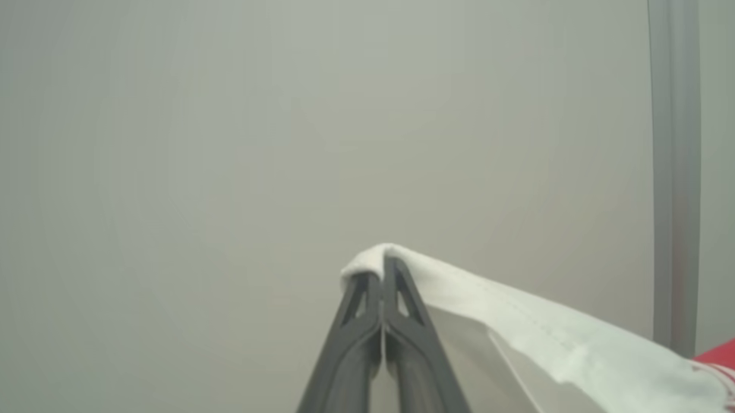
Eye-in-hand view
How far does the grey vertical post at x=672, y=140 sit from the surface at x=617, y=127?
8.7cm
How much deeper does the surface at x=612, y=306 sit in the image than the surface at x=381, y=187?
5.6cm
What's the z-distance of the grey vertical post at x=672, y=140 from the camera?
42.0cm
